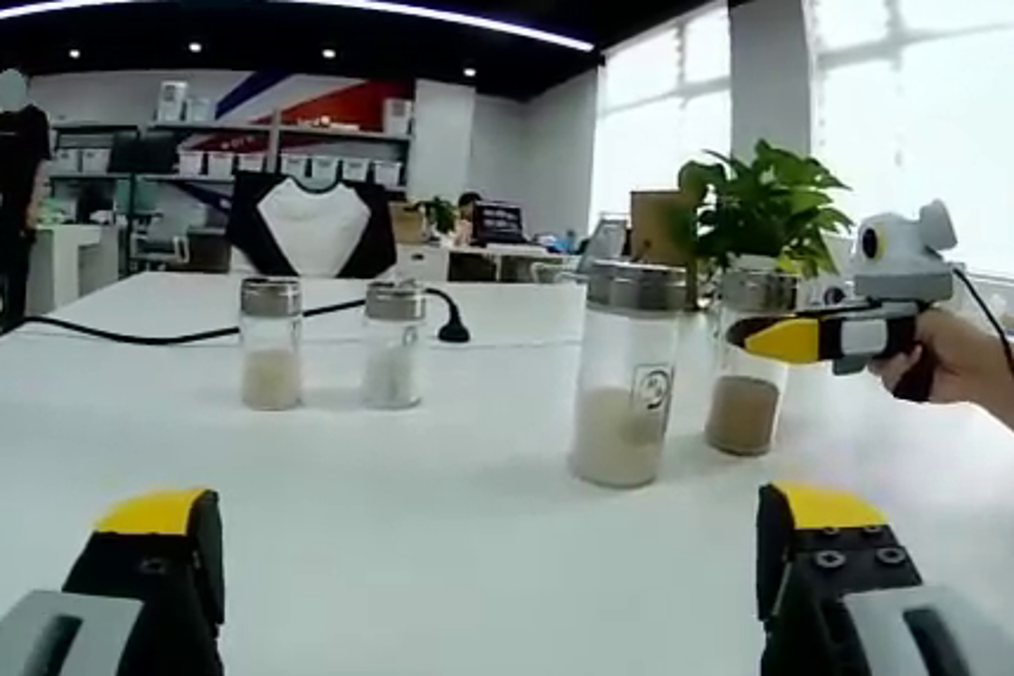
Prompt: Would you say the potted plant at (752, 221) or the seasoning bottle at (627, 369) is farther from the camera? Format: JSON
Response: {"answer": "potted plant"}

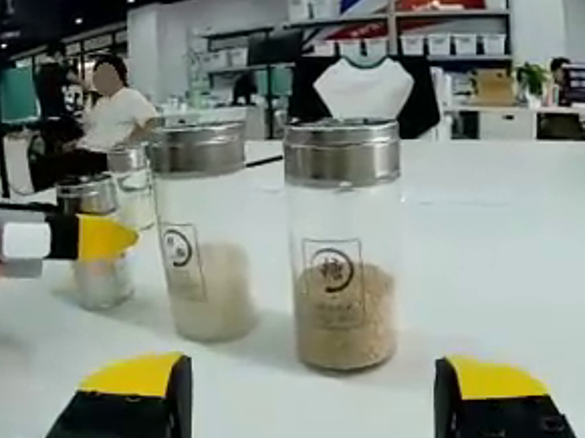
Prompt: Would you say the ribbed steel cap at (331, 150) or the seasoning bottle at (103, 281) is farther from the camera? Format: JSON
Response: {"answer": "seasoning bottle"}

